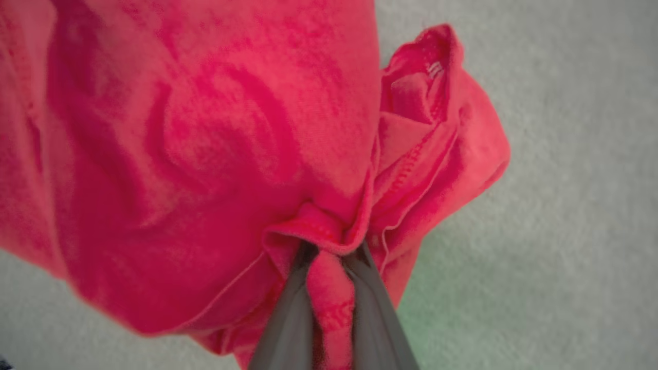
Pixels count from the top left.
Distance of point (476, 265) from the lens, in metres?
0.121
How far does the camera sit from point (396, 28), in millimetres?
138
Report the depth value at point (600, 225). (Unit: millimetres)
129
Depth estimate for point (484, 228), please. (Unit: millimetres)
124
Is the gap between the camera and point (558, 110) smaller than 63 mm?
no
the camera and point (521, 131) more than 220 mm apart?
no
